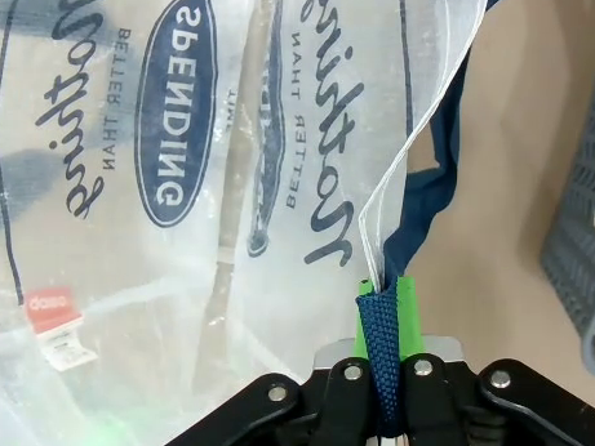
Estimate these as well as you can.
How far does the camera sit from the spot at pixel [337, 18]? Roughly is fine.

Seen from the camera, the spot at pixel [337, 18] lies at a depth of 147 mm.

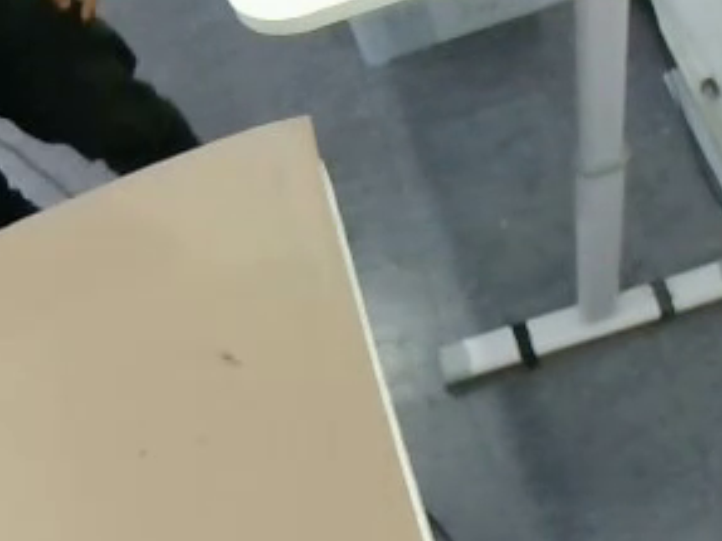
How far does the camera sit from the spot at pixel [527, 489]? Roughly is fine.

Seen from the camera, the spot at pixel [527, 489] lies at a depth of 1351 mm.

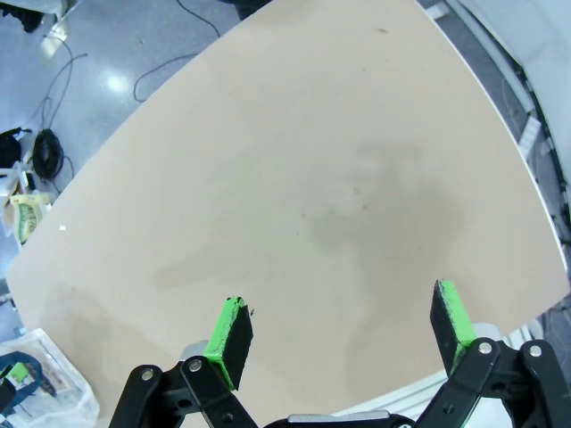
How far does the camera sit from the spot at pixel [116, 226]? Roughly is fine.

Seen from the camera, the spot at pixel [116, 226] lies at a depth of 538 mm.

